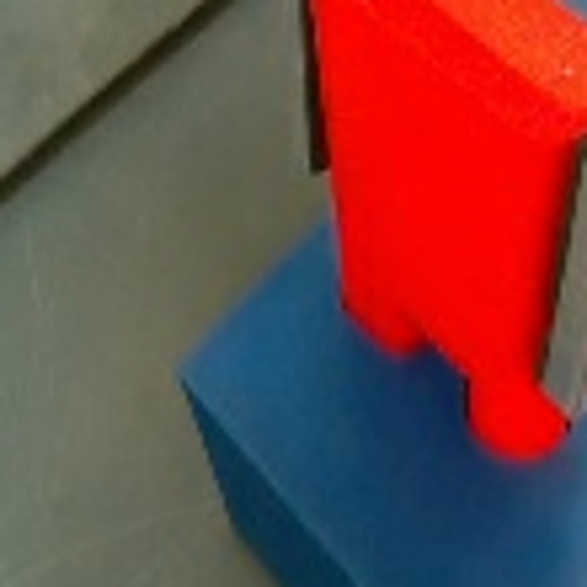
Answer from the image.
the spot at pixel (322,125) depth from viewpoint: 15.1 cm
the spot at pixel (514,34) depth from viewpoint: 11.7 cm
the spot at pixel (61,328) depth from viewpoint: 26.7 cm
the spot at pixel (184,253) depth from viewpoint: 27.5 cm
the spot at pixel (392,552) depth from viewpoint: 15.2 cm
the spot at pixel (568,525) depth from viewpoint: 14.8 cm
lens-to-spot at pixel (72,104) distance: 30.8 cm
